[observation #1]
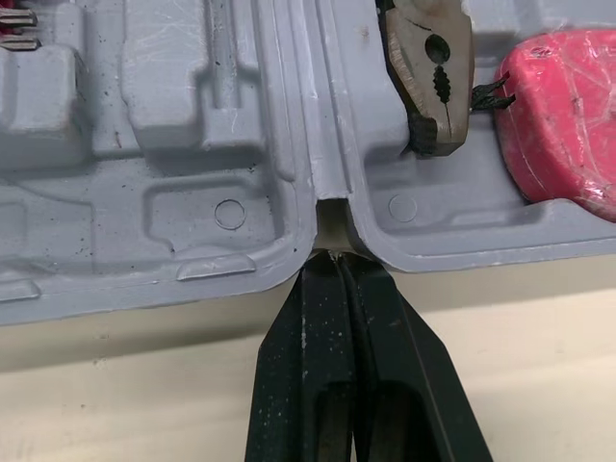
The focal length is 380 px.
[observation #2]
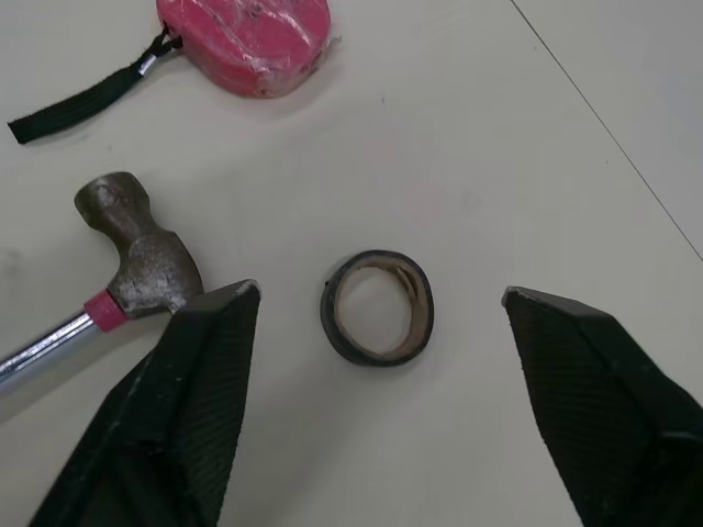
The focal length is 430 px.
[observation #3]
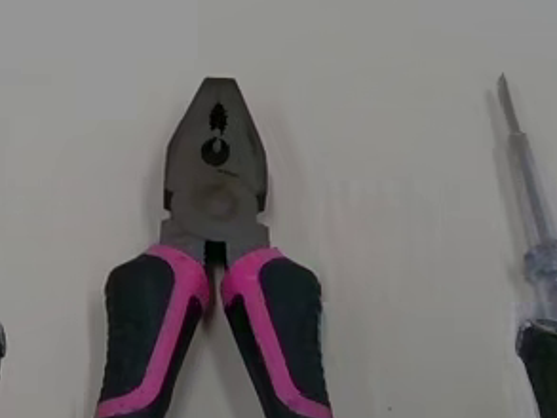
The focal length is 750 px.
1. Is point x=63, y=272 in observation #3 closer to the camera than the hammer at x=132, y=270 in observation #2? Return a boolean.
False
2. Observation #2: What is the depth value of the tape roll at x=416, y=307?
~0.162 m.
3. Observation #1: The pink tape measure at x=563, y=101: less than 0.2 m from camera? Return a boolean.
True
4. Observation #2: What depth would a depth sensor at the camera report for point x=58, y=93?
~0.146 m.
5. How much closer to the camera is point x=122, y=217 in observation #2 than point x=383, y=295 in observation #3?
0.052 m.
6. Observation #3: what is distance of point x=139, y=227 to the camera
~0.192 m.
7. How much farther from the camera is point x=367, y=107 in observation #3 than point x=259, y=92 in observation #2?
0.061 m.
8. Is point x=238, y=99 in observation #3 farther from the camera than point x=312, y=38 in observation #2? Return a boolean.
True
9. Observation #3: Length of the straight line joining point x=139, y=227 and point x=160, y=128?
~0.035 m.
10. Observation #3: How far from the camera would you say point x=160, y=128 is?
~0.213 m.
